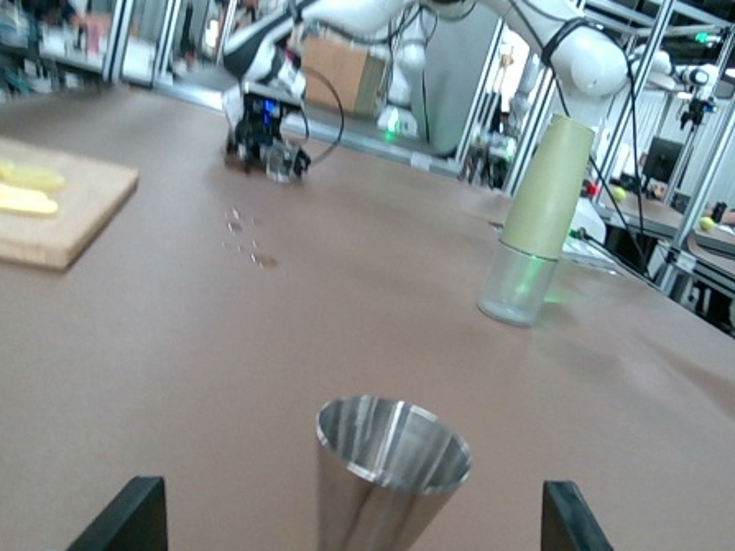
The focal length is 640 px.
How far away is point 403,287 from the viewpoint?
0.74 metres

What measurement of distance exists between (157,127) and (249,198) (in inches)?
18.38

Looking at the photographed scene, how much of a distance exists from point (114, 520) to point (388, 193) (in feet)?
4.04

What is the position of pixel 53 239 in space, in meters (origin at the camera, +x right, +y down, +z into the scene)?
(-0.254, -0.030, 0.525)

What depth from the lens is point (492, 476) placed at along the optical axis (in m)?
0.41

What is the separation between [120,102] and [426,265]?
95.8 cm

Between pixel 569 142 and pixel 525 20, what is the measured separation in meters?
0.55

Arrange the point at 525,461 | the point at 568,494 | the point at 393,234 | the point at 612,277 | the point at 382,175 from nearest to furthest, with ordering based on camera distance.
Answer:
1. the point at 568,494
2. the point at 525,461
3. the point at 393,234
4. the point at 612,277
5. the point at 382,175

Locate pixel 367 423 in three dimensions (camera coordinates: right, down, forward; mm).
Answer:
(0, 46, 202)

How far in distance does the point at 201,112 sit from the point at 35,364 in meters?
1.44

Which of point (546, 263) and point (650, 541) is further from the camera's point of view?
point (546, 263)

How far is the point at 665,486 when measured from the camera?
0.45 m

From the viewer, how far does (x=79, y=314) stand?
1.499ft

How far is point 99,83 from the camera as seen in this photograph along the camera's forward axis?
1.67m

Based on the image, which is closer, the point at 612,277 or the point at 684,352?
the point at 684,352

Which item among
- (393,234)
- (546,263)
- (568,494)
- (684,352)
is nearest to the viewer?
(568,494)

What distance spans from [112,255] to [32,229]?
6.9 cm

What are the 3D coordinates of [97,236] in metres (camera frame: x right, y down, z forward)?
(-0.256, -0.038, 0.614)

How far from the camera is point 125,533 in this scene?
0.13 m

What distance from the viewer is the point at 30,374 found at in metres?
0.38

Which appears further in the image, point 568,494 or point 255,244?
point 255,244

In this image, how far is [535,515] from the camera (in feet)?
1.24

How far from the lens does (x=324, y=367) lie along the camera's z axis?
1.600 ft
